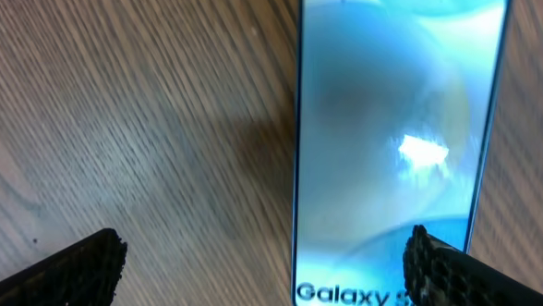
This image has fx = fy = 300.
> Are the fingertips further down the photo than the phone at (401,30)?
yes
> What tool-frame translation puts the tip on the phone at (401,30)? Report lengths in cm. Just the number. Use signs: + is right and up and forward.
[5.1, 6.0, 4.8]
